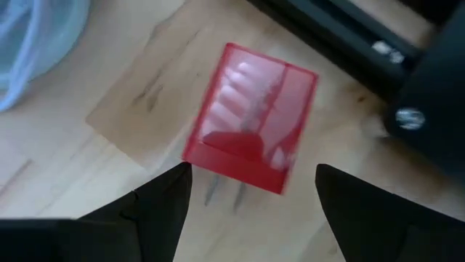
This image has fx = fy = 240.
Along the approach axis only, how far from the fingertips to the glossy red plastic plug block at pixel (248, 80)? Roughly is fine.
1 inch.
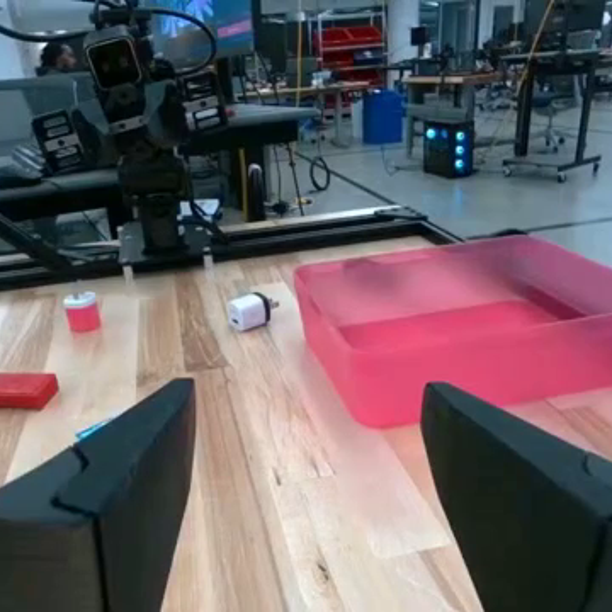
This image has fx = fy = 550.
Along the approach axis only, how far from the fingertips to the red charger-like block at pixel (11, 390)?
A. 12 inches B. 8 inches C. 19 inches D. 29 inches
A.
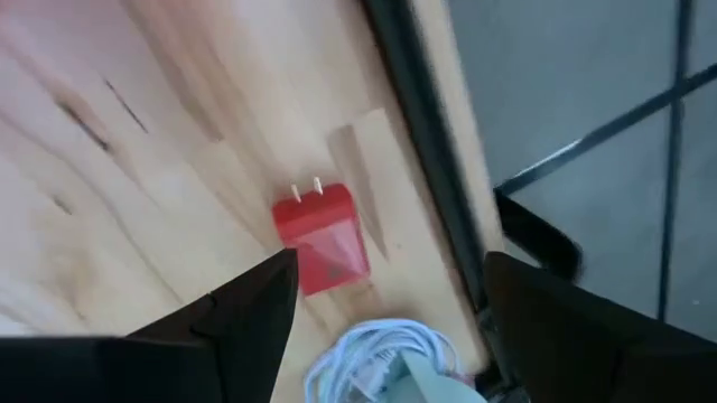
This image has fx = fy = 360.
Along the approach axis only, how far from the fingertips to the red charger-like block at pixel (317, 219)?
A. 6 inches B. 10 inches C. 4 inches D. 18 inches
C.
